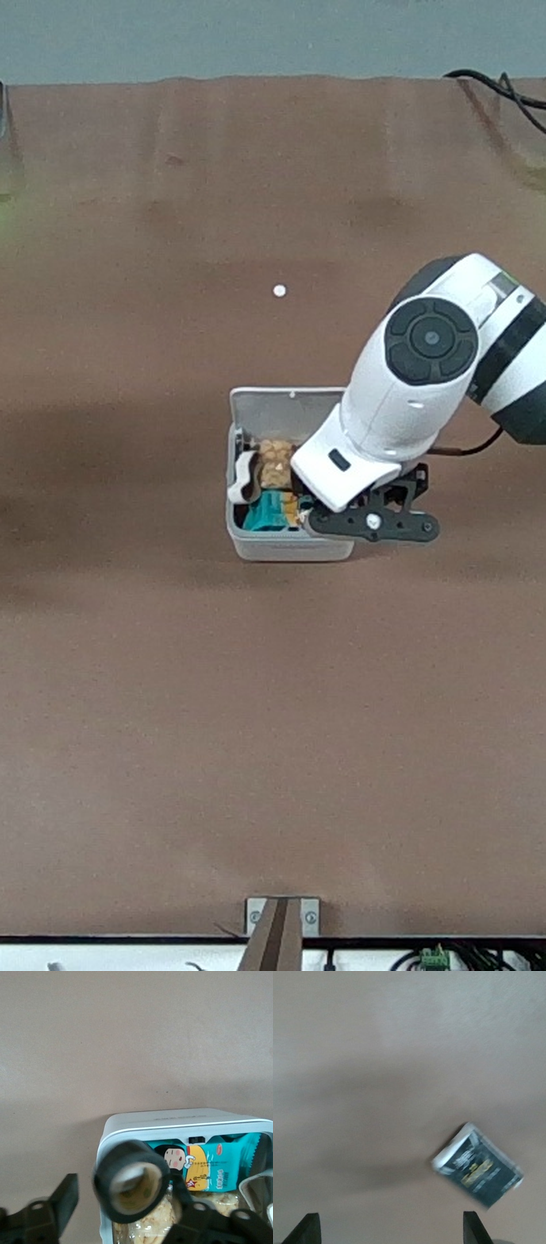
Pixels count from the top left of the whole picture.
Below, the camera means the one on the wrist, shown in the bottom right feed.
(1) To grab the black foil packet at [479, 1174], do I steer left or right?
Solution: right
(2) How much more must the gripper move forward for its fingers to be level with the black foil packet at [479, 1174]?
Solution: approx. 9.0 centimetres
